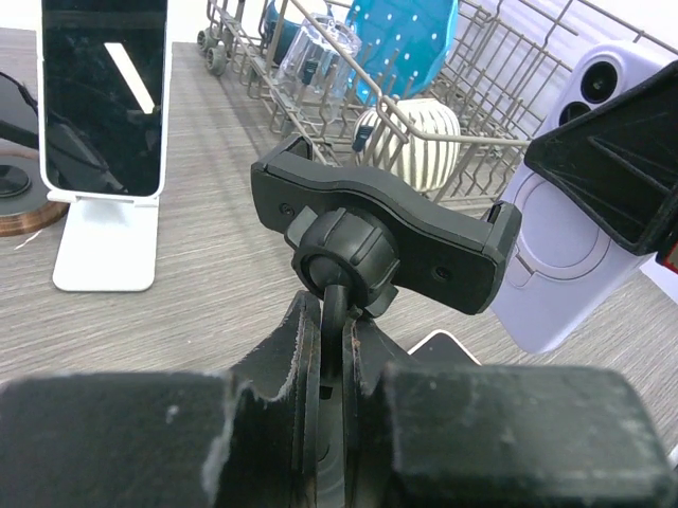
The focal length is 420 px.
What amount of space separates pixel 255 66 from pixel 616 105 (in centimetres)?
35.8

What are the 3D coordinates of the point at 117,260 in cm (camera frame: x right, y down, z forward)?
(-16.8, 0.4, 31.2)

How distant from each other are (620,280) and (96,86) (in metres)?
0.313

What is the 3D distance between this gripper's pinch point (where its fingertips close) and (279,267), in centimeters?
22.6

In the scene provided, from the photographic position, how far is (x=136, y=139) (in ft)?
0.923

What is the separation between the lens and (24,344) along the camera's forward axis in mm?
261

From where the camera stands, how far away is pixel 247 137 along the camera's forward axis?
478mm

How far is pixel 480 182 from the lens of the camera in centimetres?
58.3

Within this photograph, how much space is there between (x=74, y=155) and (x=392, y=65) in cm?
37.5

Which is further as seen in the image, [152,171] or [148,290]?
[148,290]

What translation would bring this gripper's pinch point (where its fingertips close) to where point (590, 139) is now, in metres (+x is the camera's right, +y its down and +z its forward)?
(0.106, -0.066, 0.019)

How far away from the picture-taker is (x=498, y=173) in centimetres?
61.9

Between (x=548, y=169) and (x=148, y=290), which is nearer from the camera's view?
(x=548, y=169)

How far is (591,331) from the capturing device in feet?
1.481

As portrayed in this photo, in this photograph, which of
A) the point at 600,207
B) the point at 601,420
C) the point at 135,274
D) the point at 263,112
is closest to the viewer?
the point at 601,420

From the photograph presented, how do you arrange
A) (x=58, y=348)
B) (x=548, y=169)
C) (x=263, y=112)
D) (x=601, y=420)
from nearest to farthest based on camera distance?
1. (x=601, y=420)
2. (x=548, y=169)
3. (x=58, y=348)
4. (x=263, y=112)

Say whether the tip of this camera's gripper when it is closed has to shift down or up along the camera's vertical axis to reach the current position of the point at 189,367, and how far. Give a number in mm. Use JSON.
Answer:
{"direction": "down", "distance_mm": 59}

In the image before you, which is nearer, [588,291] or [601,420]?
[601,420]

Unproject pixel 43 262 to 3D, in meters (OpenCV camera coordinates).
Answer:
(-0.216, 0.005, 0.300)

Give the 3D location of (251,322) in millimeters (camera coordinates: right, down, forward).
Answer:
(-69, 52, 324)

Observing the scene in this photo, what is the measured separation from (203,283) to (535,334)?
24.2cm

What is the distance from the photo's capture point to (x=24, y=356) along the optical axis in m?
0.257

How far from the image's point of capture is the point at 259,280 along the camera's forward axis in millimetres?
352

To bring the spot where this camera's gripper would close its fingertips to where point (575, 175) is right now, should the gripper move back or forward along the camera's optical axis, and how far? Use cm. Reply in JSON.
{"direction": "forward", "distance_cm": 2.9}

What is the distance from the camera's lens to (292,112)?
38.4 centimetres

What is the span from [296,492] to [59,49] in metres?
0.295

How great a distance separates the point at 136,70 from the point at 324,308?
0.817ft
